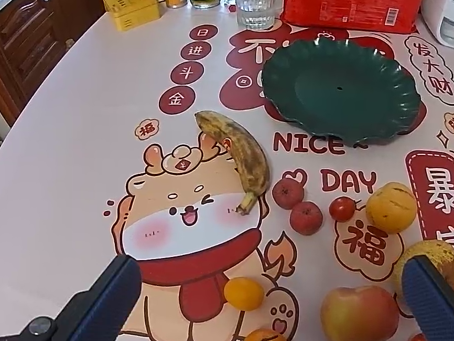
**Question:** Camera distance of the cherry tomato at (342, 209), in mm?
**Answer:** 337

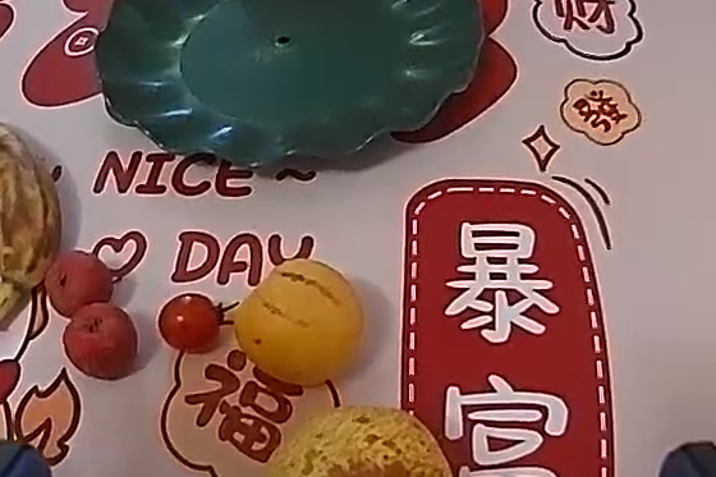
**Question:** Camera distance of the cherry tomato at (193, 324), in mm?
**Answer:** 349

